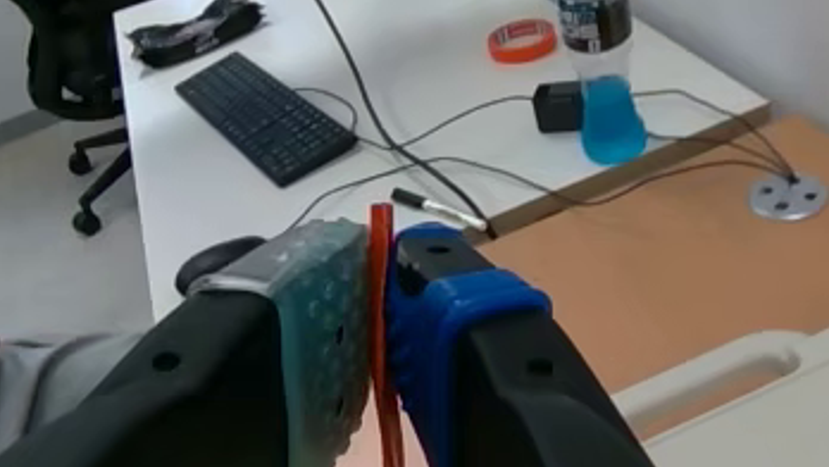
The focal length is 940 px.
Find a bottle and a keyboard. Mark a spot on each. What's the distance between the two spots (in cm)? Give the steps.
Bottle: pixel (591, 5), depth: about 90.2 cm
Keyboard: pixel (258, 113), depth: about 127.4 cm
Difference in the image plane: about 41.0 cm
Depth difference = 127.4 - 90.2 = 37.2 cm
Distance = sqrt(difference in the image plane^2 + depth difference^2) = sqrt(41.0^2 + 37.2^2) = 55.4 cm
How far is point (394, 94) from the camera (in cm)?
124.9
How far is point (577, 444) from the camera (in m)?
0.08
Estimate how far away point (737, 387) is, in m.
0.46
